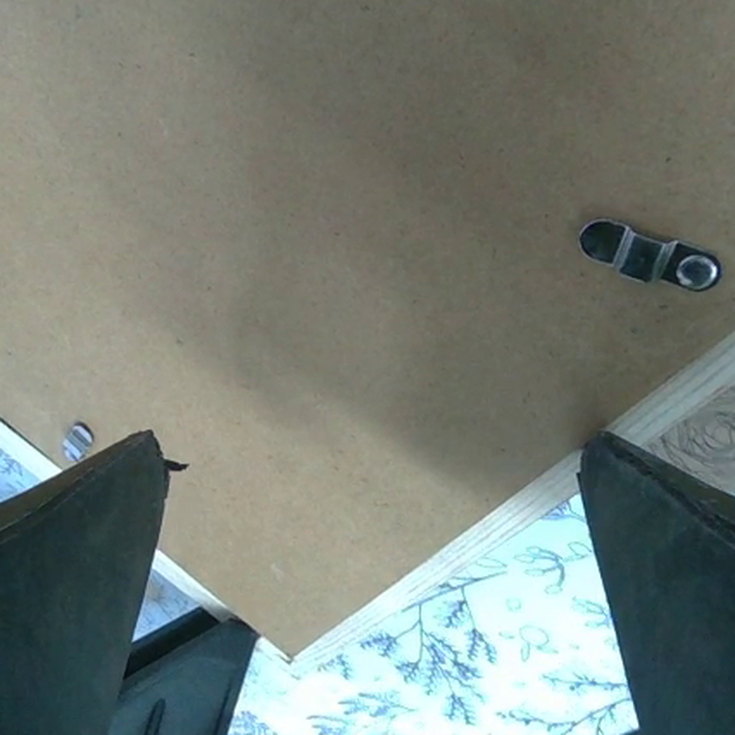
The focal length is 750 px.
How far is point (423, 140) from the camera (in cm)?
13.7
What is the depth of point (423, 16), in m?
0.126
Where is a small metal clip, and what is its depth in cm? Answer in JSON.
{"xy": [646, 259], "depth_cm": 13.1}
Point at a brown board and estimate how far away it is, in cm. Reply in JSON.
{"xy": [199, 173], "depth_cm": 16.2}
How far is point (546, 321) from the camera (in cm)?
14.6
